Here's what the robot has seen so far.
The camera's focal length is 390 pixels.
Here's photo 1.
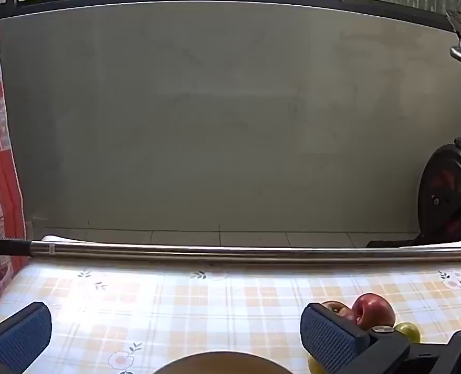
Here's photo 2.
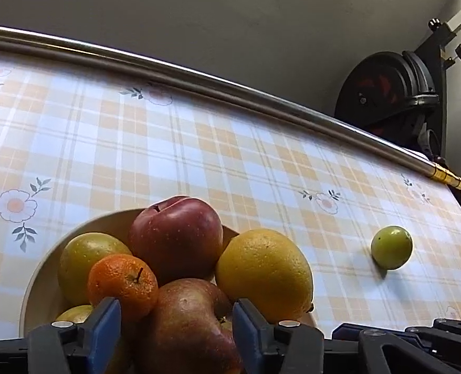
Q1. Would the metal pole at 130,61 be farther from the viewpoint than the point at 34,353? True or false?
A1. True

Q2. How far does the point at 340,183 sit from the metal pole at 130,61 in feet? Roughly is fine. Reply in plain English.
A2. From the metal pole at 130,61 to the point at 340,183 it is 1 ft.

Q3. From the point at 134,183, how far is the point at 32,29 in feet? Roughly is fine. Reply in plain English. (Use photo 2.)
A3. Taking depth into account, the point at 134,183 and the point at 32,29 are 4 ft apart.

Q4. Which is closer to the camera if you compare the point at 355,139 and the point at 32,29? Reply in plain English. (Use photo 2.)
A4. In the comparison between the point at 355,139 and the point at 32,29, the closer to the camera is the point at 355,139.

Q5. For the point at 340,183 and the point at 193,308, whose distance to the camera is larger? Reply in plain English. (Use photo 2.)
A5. Comparing how far the point at 340,183 and the point at 193,308 are from the camera, the farther is the point at 340,183.

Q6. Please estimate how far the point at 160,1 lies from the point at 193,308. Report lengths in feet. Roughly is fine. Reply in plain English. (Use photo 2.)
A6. The point at 160,1 and the point at 193,308 are 4 ft apart.

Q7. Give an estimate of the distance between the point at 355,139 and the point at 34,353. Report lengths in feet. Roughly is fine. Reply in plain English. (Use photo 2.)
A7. Straight-line distance, the point at 355,139 to the point at 34,353: 2 ft.

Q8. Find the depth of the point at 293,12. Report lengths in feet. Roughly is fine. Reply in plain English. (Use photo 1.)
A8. Relative to the camera, the point at 293,12 sits at a depth of 5 ft.

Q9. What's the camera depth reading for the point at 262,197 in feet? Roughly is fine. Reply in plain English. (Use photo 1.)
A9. Looking through the camera, the point at 262,197 is about 6 ft away.

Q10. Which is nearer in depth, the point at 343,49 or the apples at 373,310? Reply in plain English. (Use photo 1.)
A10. Between the point at 343,49 and the apples at 373,310, the one closer to the camera is the apples at 373,310.

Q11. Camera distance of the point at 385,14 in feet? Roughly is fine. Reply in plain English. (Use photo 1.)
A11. The distance from the camera to the point at 385,14 comes out to 5 ft.

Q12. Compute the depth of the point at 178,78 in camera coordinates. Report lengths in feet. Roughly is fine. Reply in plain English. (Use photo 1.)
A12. The z-distance from the camera to the point at 178,78 is 5 ft.

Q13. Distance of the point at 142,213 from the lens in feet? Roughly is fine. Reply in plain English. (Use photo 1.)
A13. The point at 142,213 has a depth from the camera of 5 ft.

